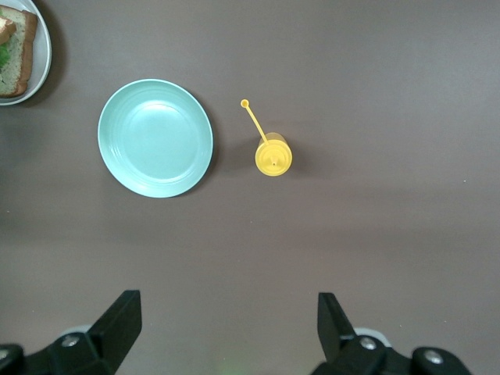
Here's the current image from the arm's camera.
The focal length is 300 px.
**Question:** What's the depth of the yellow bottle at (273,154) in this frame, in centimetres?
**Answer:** 38.0 cm.

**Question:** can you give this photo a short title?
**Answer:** tabletop items before a robot gripper

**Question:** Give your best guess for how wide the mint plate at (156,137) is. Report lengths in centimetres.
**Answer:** 20.0 cm.

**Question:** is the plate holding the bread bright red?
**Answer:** no, it's white or pale grey

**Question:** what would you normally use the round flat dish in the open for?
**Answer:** it's normally used for serving or holding food.

